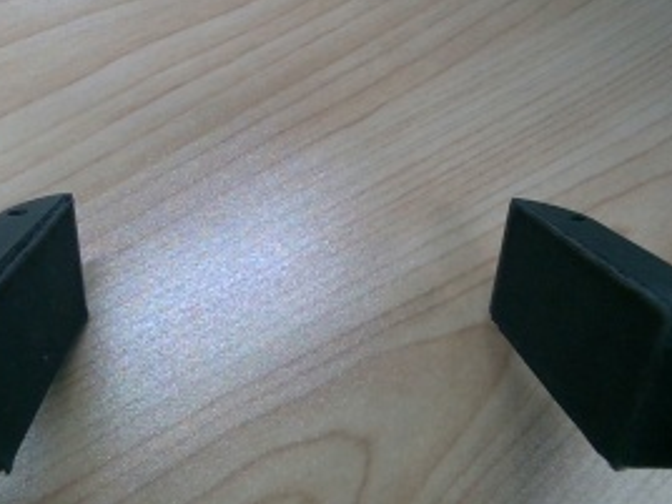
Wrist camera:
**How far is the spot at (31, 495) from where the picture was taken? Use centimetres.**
8 cm

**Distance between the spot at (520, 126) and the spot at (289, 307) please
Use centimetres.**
7 cm

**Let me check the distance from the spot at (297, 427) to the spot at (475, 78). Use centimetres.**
10 cm

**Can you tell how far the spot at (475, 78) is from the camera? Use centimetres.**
14 cm

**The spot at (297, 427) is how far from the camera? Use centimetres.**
10 cm

